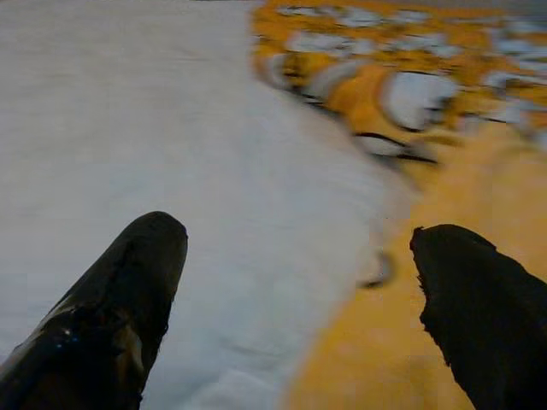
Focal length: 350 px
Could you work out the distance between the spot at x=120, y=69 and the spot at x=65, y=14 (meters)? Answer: Approx. 0.453 meters.
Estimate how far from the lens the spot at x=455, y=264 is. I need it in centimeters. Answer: Approx. 8.4 centimeters.
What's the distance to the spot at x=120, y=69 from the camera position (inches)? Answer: Approx. 24.6 inches.
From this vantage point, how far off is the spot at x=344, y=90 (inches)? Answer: Approx. 18.5 inches.
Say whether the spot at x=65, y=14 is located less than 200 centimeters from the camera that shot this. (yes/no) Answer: Yes.
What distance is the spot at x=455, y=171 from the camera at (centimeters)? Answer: Approx. 32.3 centimeters.
